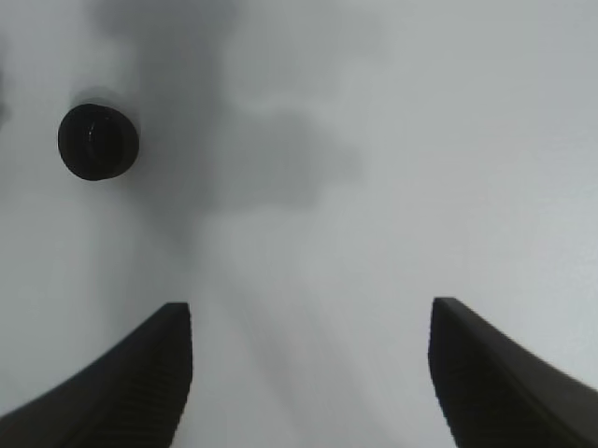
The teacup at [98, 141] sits 32 centimeters from the camera.
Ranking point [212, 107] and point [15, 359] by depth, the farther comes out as point [15, 359].
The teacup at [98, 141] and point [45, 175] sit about 6 centimeters from each other.
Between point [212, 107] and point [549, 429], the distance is 29 centimeters.
